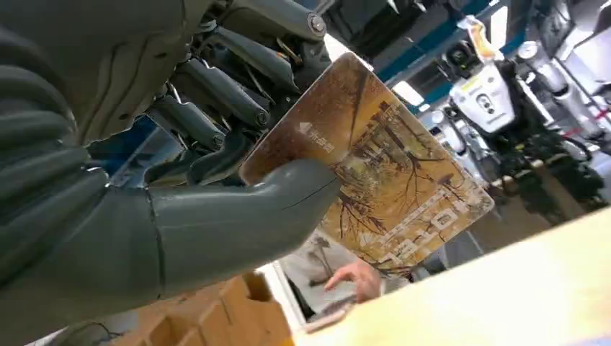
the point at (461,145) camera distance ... 1.8m
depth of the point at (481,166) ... 1.8m
